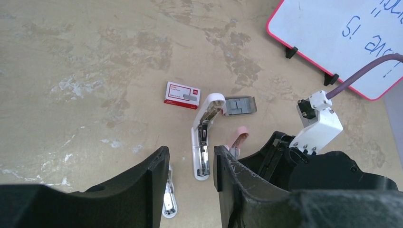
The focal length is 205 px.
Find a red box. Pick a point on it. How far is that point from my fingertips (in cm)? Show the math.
Where the fingertips would meet: at (193, 150), depth ≈ 14.8 cm
Red box: at (182, 94), depth ≈ 40.3 cm
Ahead = object depth - fingertip depth = 40.3 - 14.8 = 25.5 cm
Right of the fingertips ≈ -3.6 cm
Down from the fingertips ≈ -6.7 cm
Straight-line distance = sqrt(ahead^2 + right^2 + down^2) = sqrt(25.5^2 + (-3.6)^2 + (-6.7)^2) = 26.6 cm
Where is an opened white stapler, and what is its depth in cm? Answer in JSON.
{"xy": [202, 138], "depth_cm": 37.8}
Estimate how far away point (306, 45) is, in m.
0.52
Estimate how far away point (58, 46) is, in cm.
35.7
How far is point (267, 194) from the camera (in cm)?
6.9
